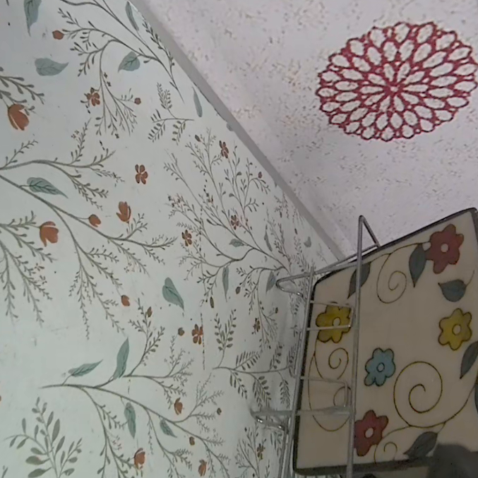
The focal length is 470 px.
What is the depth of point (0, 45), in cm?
31.4
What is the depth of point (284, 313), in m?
0.570
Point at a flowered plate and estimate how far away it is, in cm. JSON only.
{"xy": [434, 396], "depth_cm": 38.0}
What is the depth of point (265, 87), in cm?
57.1
